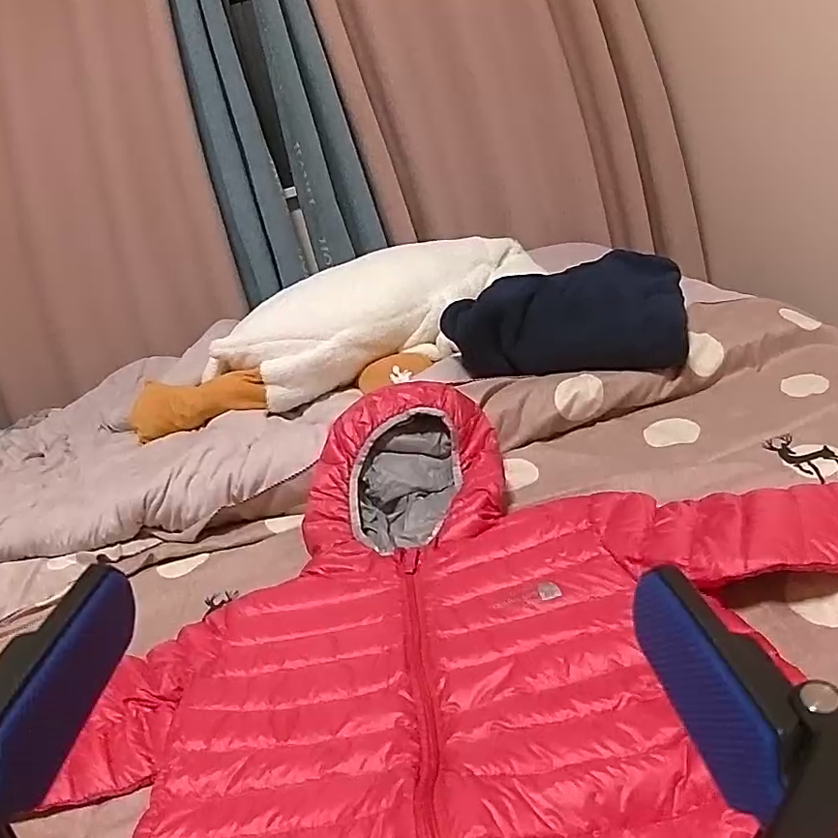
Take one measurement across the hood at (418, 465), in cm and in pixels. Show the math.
Real span: about 19.3 cm
Endpoints: (313, 476), (500, 457)
Apparent span = sqrt((500 - 313)^2 + (476 - 457)^2) = 188 px
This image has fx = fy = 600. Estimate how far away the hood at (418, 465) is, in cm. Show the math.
Distance = focal length * real span / apparent span = 600 * 19.3 / 188 = 61.6 cm
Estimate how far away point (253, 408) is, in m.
0.83
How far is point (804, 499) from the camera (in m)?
0.37
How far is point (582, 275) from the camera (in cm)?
73.5
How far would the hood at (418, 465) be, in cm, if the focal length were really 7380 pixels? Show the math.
Distance = focal length * real span / apparent span = 7380 * 19.3 / 188 = 757.6 cm
